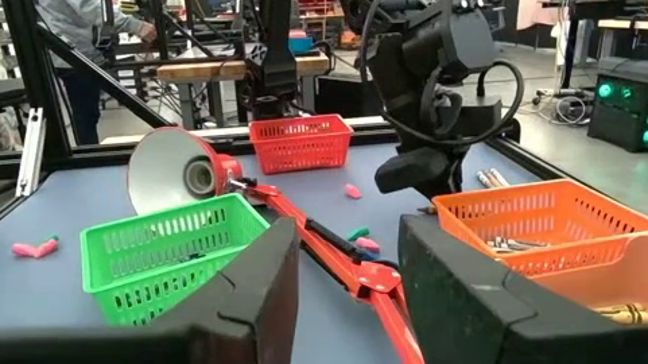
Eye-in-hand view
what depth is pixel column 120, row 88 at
Roughly 72 cm
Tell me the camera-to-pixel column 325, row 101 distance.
Roughly 299 cm
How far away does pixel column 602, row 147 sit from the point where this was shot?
Roughly 341 cm
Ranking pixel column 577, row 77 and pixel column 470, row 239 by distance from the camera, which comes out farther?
Pixel column 577, row 77
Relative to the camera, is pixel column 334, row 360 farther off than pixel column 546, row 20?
No
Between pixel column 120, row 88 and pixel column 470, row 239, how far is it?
Roughly 62 cm
